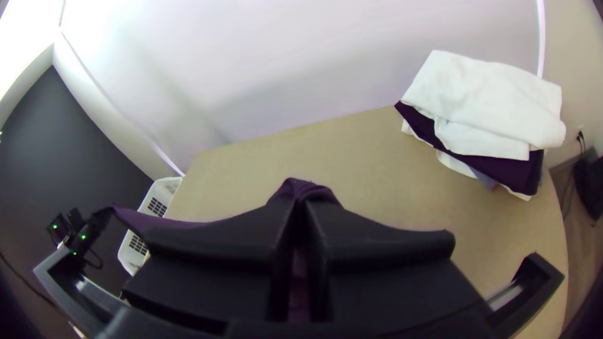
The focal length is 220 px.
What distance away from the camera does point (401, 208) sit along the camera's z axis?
353 mm

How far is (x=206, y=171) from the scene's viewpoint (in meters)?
0.80

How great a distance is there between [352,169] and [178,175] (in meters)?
1.28

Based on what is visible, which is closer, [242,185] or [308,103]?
[242,185]

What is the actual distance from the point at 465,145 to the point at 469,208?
0.365 ft

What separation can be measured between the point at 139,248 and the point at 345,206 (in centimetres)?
119.3

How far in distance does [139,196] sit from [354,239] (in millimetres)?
1943

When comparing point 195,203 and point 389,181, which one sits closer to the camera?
point 389,181

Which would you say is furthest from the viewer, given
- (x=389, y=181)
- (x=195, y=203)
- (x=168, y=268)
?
(x=195, y=203)

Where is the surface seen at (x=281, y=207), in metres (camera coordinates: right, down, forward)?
(-0.008, 0.023, 0.077)

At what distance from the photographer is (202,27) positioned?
0.56 metres

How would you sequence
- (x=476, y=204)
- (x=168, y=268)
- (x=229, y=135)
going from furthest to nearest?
(x=229, y=135)
(x=476, y=204)
(x=168, y=268)

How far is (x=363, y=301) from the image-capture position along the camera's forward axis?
0.03m

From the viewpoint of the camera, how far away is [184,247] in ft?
0.12

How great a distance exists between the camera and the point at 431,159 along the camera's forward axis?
1.252ft

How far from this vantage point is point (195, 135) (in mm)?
971

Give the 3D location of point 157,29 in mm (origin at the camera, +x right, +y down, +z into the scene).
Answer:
(-512, -408, 559)

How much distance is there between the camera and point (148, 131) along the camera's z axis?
1.01m

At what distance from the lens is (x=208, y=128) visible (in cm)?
91.8

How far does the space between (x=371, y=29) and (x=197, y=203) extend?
0.78 metres

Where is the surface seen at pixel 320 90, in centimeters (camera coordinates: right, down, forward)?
(5.7, -16.8, 66.9)

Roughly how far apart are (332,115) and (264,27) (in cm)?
36.9

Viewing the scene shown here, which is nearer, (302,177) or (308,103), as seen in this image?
(302,177)
